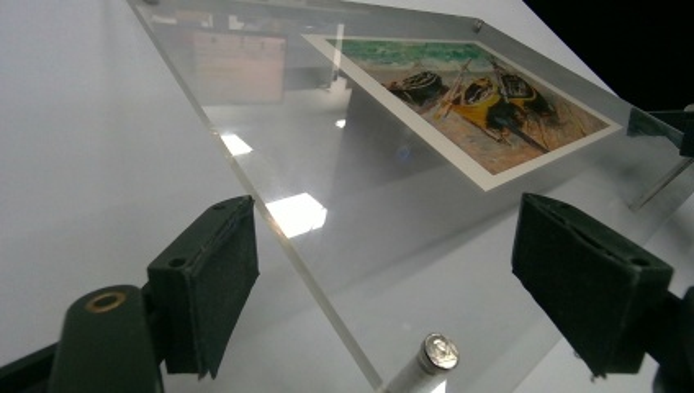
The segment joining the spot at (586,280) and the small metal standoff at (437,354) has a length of 3.6 cm.
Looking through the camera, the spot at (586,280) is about 7.3 cm away.
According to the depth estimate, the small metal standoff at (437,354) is 6.5 cm from the camera.
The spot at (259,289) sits 13.2 cm from the camera.
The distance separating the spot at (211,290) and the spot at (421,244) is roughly 12.3 cm.
